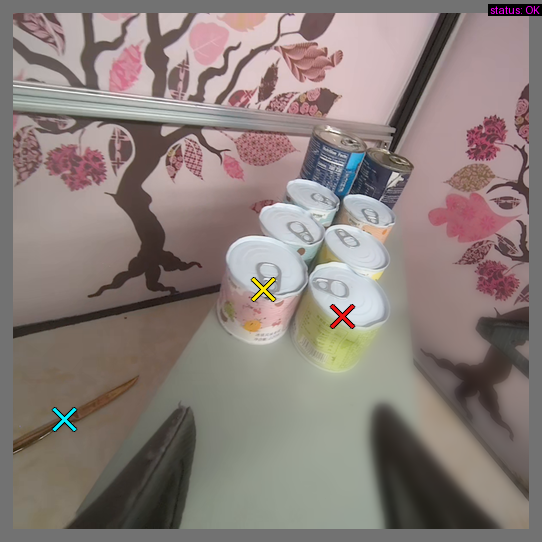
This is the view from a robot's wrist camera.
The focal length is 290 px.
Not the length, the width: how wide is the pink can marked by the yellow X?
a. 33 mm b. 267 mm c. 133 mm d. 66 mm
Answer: d.
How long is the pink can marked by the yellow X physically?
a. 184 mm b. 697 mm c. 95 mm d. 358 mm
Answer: c.
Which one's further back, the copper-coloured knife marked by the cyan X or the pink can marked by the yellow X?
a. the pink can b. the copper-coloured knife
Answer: b.
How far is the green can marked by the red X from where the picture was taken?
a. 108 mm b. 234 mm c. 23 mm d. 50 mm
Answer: b.
